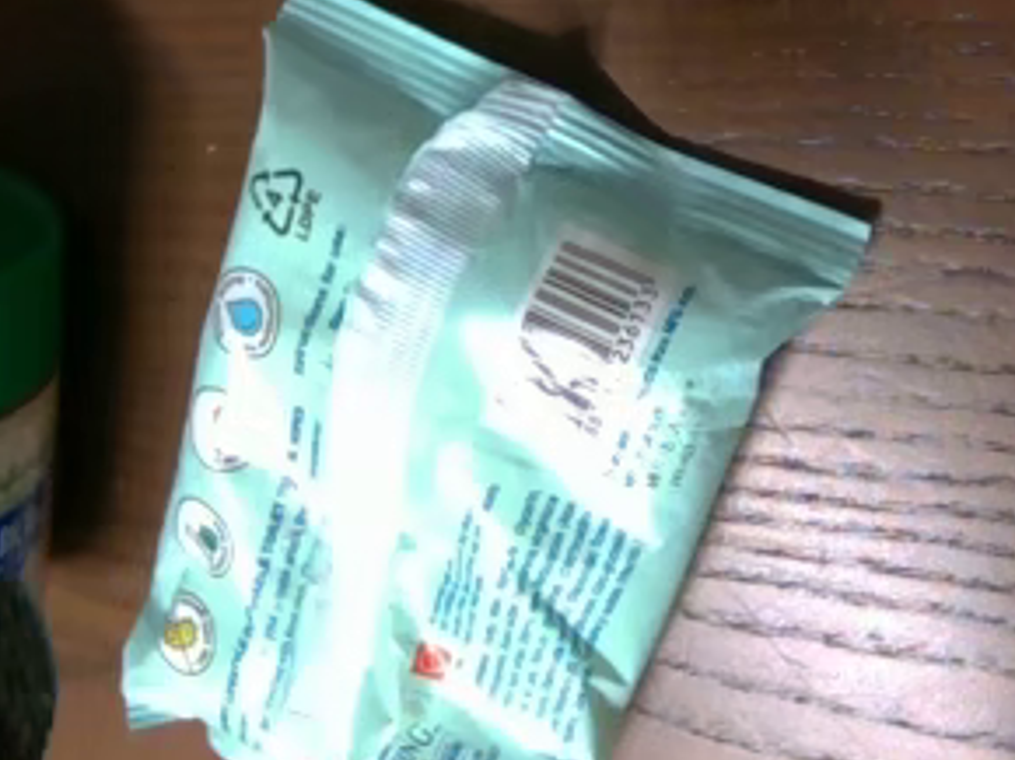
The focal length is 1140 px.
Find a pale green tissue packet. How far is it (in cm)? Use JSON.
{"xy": [516, 292], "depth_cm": 14.1}
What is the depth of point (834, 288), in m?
0.14
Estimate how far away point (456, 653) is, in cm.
16.0
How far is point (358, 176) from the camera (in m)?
0.15
